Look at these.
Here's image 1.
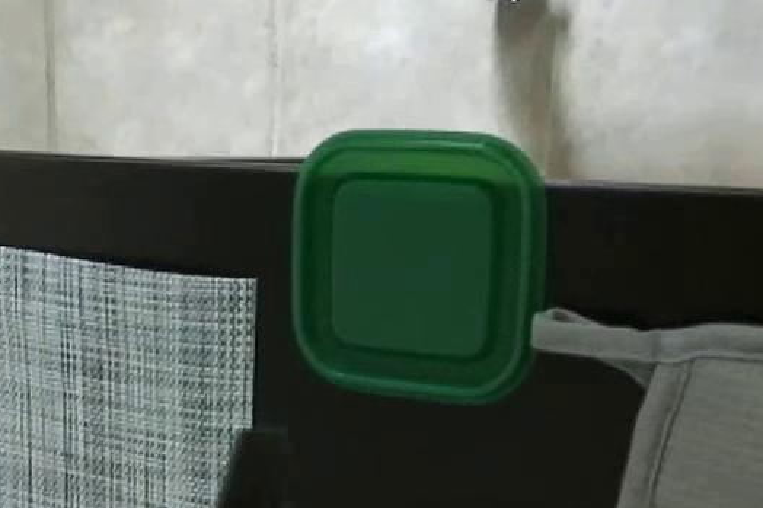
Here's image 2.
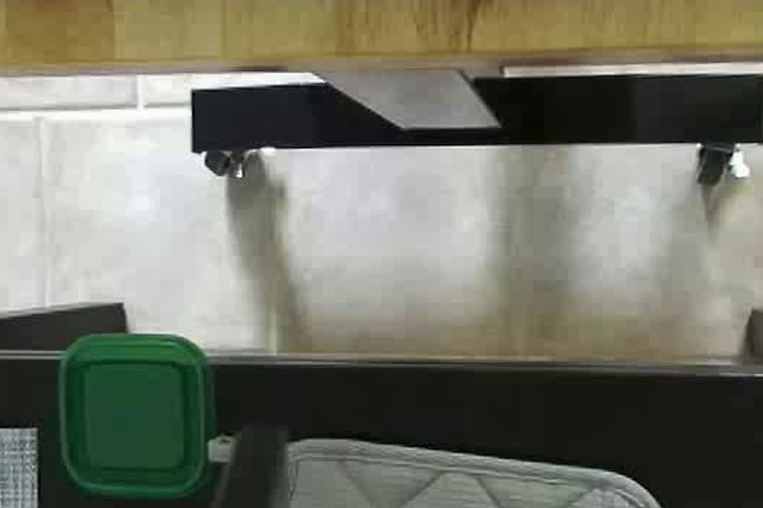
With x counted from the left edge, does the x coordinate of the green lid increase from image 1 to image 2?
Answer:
no
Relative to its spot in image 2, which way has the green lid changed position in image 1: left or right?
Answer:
right
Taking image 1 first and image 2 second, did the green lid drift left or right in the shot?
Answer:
left
